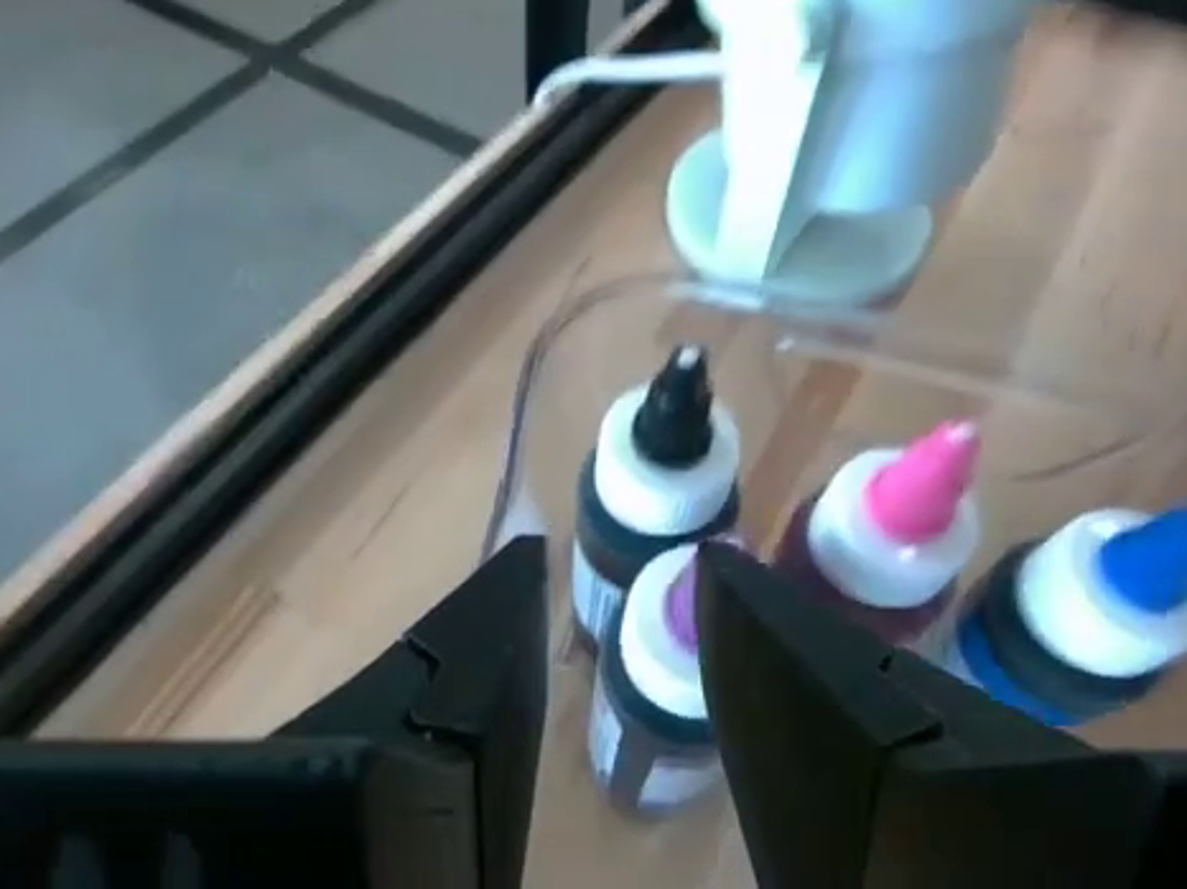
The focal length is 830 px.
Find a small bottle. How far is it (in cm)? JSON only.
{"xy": [1096, 610], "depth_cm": 14.0}
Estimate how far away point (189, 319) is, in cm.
141.2
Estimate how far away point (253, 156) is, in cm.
166.1
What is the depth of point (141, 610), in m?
0.24
